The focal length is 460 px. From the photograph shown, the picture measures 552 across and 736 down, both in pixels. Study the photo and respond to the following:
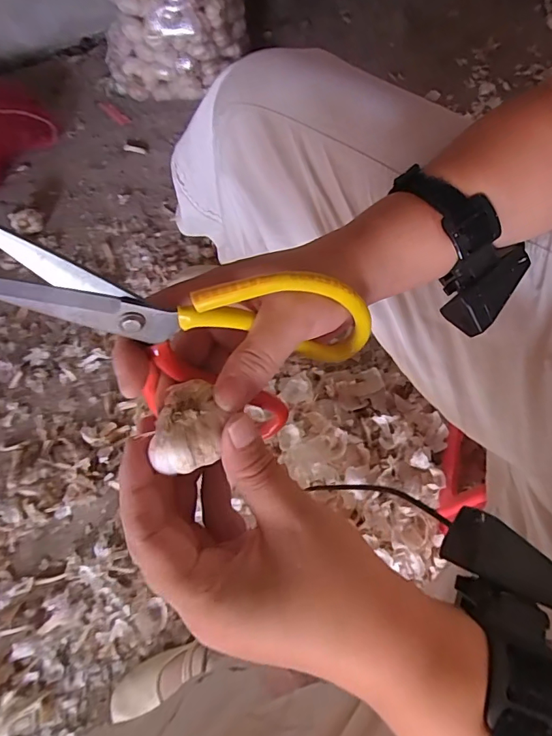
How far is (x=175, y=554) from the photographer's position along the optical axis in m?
0.212

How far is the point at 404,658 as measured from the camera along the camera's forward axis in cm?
20.0

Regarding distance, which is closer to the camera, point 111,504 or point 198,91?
point 111,504

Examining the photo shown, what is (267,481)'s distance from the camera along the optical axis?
0.713 ft

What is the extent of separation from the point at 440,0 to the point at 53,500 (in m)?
1.371

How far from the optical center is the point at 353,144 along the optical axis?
32.9 cm

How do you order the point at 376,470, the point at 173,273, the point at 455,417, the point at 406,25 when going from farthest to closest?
the point at 406,25, the point at 173,273, the point at 376,470, the point at 455,417

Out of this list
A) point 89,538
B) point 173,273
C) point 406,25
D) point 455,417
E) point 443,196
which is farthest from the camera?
point 406,25

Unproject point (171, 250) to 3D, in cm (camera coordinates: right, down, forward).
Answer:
(-18.8, -24.1, 90.4)

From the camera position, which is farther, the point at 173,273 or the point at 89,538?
the point at 173,273

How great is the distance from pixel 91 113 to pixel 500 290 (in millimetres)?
1115

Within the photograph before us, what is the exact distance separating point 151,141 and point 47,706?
0.963 m

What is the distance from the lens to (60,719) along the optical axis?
72.1cm

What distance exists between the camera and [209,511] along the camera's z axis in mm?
265

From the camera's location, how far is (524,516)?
32.6 cm

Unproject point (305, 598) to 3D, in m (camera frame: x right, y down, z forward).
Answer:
(0.016, 0.087, 0.203)

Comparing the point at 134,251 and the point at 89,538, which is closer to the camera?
the point at 89,538

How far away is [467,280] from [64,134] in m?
1.069

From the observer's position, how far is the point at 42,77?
1.077 m

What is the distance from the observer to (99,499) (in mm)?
790

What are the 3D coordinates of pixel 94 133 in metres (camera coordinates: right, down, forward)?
(-0.402, -0.551, 1.048)

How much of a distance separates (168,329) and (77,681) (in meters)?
0.668

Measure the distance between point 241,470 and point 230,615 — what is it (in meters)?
0.052
